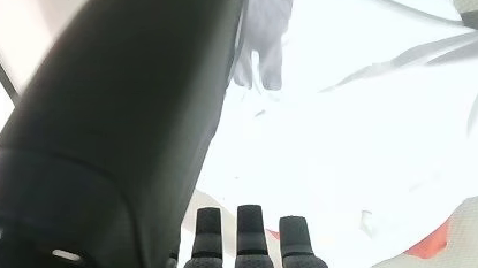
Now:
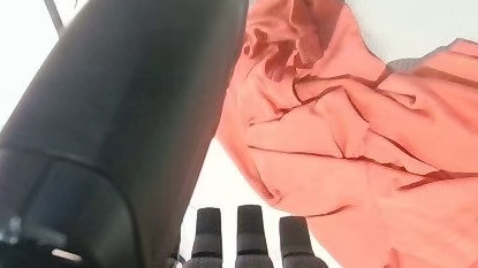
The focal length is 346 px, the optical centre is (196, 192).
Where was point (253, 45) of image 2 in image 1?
hidden
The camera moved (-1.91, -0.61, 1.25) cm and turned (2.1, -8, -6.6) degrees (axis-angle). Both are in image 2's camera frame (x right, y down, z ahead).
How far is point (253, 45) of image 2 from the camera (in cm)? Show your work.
Match in image 1: hidden, so can't triangulate
Estimated depth ≈ 35.1 cm
